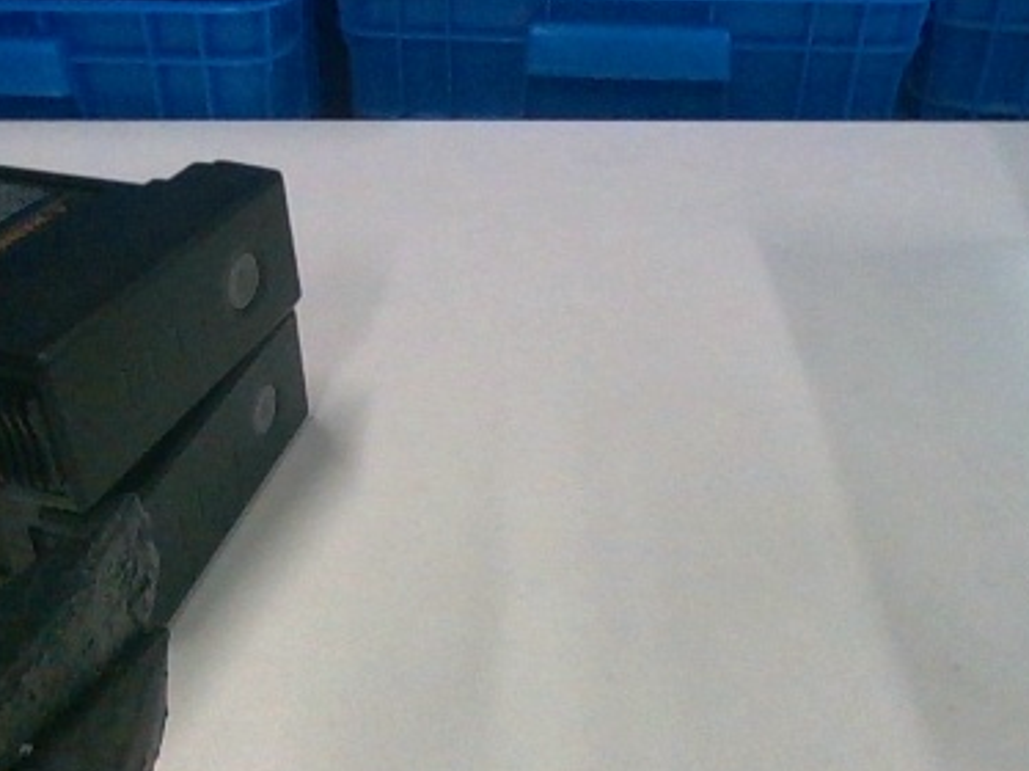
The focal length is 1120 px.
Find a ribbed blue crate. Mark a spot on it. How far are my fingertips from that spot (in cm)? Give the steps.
Where the fingertips would meet: at (621, 512), depth: about 10.0 cm
Ribbed blue crate: at (436, 50), depth: about 59.0 cm
Ahead = object depth - fingertip depth = 59.0 - 10.0 = 49.0 cm
Right of the fingertips: about -5.6 cm
Down from the fingertips: about -13.4 cm
Total distance = sqrt(ahead^2 + right^2 + down^2) = sqrt(49.0^2 + (-5.6)^2 + (-13.4)^2) = 51.1 cm
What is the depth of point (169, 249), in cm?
26.7
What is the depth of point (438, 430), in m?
0.348
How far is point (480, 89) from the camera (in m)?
0.600
